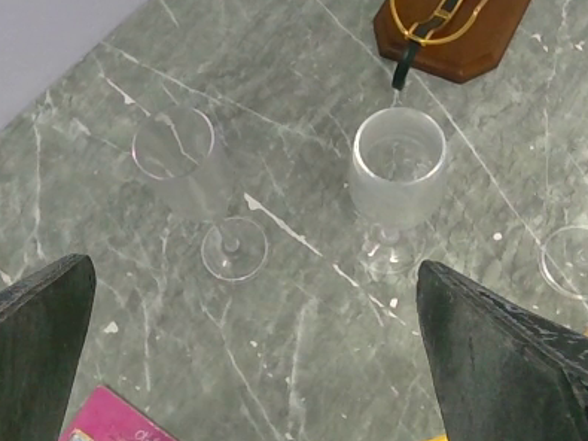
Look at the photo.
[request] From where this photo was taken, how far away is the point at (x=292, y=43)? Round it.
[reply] approx. 25 in
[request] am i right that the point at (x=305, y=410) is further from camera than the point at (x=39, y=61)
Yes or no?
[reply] no
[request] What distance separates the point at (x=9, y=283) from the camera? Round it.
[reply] approx. 22 in
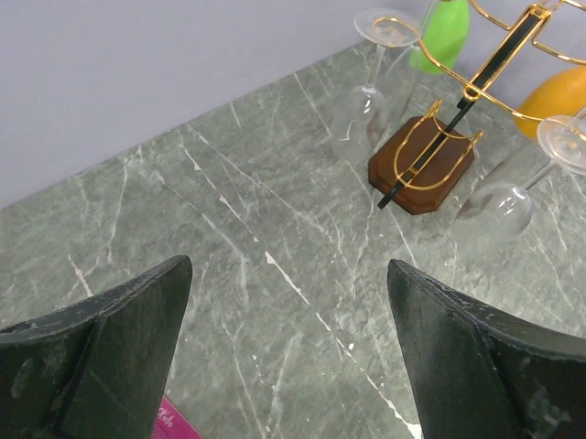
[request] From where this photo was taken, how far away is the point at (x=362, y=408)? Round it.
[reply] approx. 17 in
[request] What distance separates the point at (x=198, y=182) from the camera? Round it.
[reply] approx. 22 in
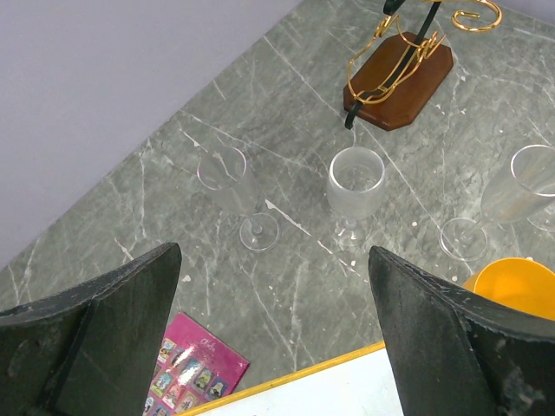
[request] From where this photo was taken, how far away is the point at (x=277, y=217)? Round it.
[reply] approx. 22 in
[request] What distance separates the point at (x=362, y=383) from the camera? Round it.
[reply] approx. 13 in
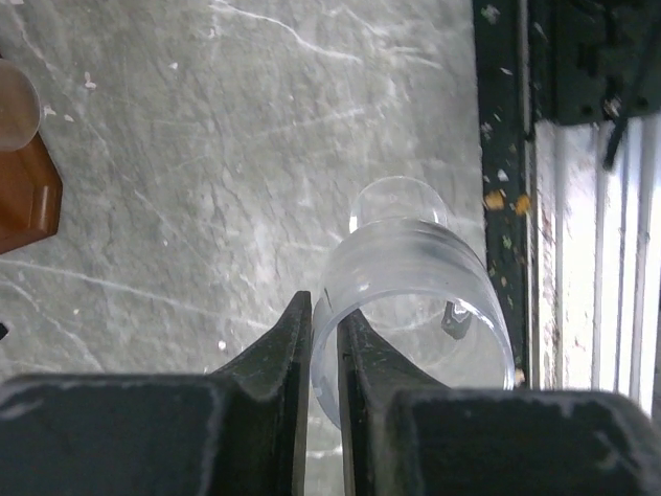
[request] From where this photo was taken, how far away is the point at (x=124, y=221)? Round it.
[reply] approx. 13 in
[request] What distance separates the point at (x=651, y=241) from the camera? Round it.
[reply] approx. 12 in
